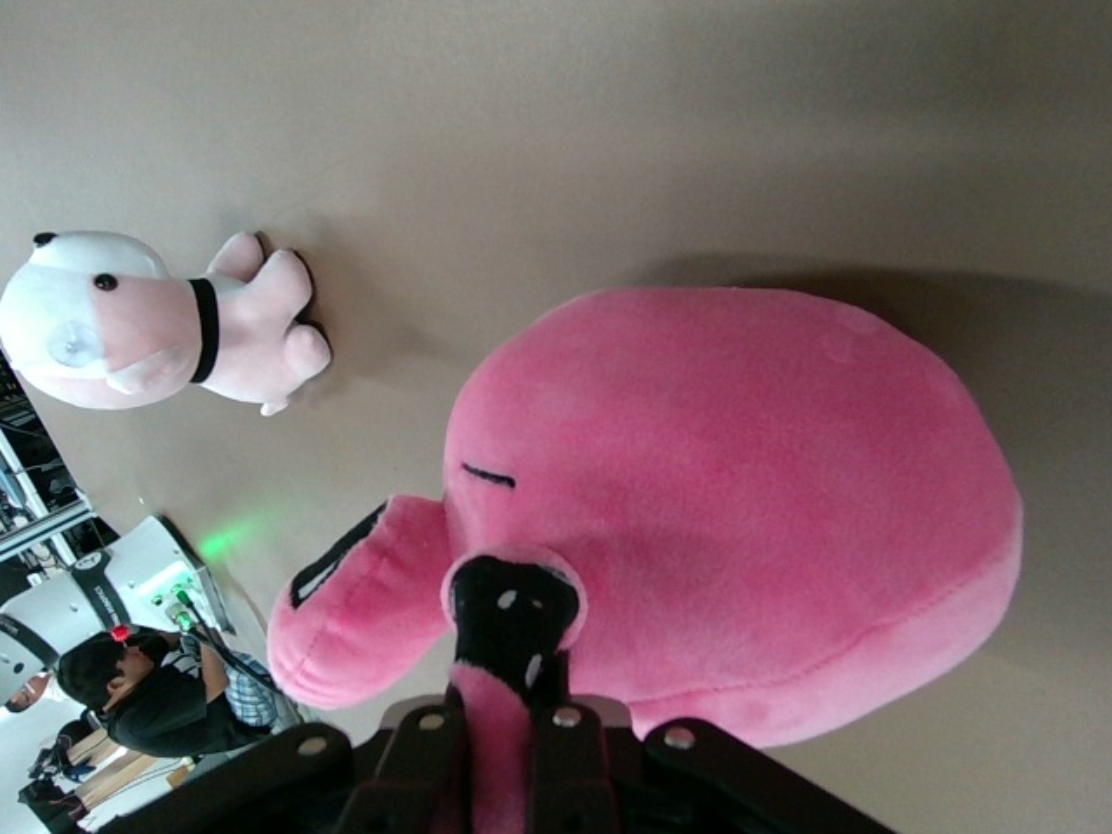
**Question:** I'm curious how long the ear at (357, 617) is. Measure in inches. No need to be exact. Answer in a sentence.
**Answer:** The true length of the ear at (357, 617), not its pixel size, is 2 inches.

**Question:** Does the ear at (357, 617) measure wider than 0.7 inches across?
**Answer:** Yep

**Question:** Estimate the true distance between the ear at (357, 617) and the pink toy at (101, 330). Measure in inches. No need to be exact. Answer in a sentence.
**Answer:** The pink toy at (101, 330) lies at a distance from the ear at (357, 617) of about 13 inches.

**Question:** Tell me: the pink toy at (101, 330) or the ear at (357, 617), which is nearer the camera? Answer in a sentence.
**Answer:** Looking at the pink toy at (101, 330) and the ear at (357, 617), the camera sits closer to the ear.

